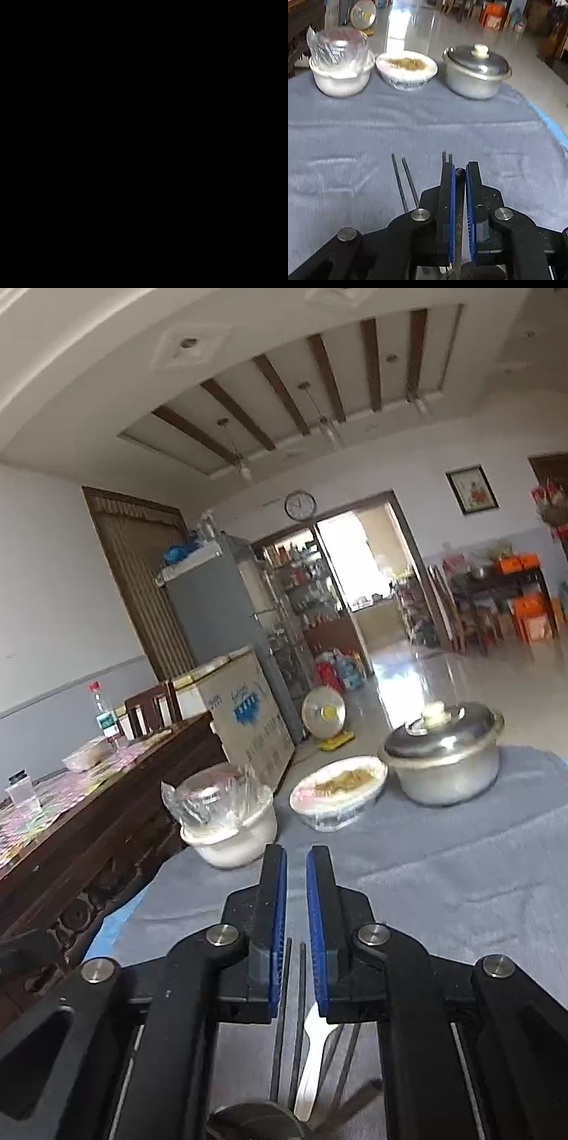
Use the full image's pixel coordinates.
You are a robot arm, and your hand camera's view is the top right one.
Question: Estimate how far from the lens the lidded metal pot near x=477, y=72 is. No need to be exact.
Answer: 0.64 m

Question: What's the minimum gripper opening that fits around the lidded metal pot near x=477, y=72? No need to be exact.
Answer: 0.20 m

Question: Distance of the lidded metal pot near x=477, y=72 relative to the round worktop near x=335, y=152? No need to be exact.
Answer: 0.42 m

